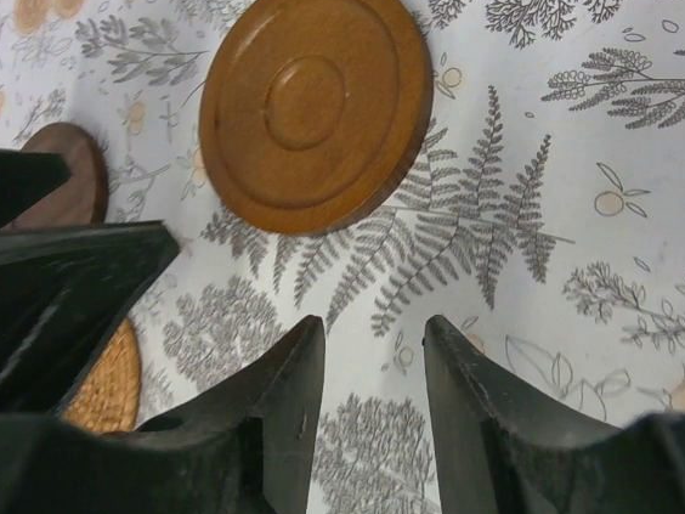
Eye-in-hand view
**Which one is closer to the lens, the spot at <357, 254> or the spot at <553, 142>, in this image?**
The spot at <553, 142>.

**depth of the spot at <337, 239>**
21.3 cm.

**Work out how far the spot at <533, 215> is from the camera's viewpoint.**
17.4 cm.

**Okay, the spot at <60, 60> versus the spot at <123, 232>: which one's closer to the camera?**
The spot at <123, 232>.

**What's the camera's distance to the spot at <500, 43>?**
18.5 cm.

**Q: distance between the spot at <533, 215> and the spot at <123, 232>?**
13.7 cm.

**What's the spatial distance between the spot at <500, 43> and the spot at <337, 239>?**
9.6 cm.

